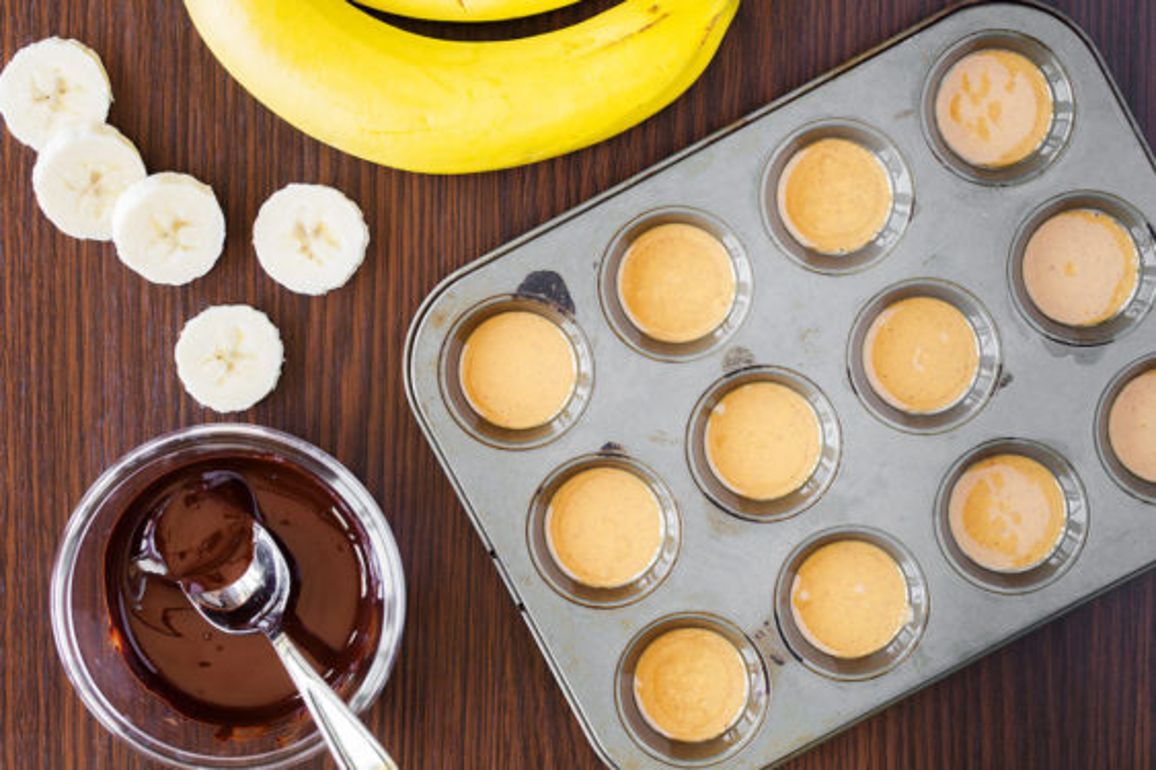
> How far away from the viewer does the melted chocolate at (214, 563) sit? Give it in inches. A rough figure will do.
about 17 inches
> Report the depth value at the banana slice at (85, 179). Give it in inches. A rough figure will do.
about 20 inches
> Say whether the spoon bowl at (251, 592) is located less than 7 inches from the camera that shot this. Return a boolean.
false
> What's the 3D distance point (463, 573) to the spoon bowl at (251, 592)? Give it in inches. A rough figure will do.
about 3 inches
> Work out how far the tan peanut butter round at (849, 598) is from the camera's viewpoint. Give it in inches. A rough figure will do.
about 20 inches
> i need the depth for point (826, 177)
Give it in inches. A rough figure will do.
about 20 inches
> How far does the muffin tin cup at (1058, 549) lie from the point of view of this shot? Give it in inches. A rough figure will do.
about 20 inches
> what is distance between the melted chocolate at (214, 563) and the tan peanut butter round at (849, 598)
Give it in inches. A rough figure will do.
about 8 inches
